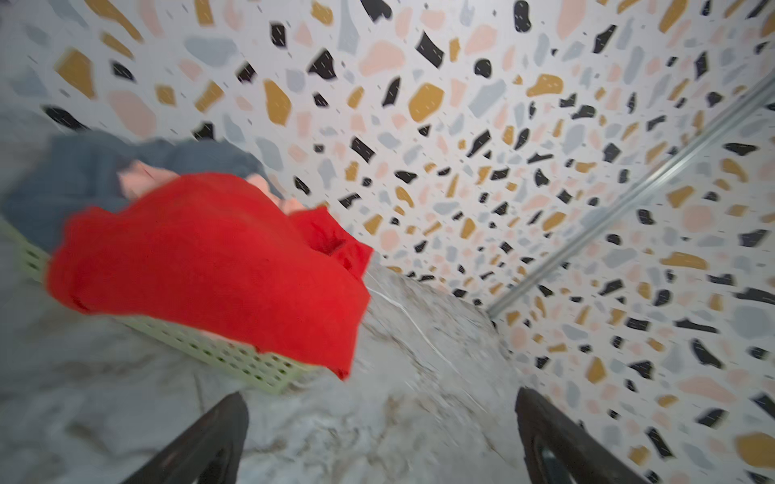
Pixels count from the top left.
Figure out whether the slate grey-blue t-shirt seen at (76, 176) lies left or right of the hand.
Left!

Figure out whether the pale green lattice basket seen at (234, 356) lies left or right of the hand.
Left!

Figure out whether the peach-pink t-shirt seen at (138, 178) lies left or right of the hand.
Left!

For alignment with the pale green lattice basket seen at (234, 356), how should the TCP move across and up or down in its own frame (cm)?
Go 15.4cm to the left and 13.5cm down.

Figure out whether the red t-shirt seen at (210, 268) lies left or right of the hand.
Left!

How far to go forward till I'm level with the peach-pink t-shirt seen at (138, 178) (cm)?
Around 21.2cm to go.

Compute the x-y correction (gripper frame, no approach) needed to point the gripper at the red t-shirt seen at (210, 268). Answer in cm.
The sideways and vertical offset from the gripper's axis to the red t-shirt seen at (210, 268) is 13.6cm to the left and 2.2cm down.

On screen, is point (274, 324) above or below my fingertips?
In the frame, point (274, 324) is above the fingertips.

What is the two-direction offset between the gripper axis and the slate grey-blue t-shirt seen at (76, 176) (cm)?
It's 26.6cm to the left and 3.6cm up in the gripper's frame.

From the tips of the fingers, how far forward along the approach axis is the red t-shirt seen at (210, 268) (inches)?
5.1in from the fingertips.

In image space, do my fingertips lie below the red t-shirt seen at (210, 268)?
Yes.

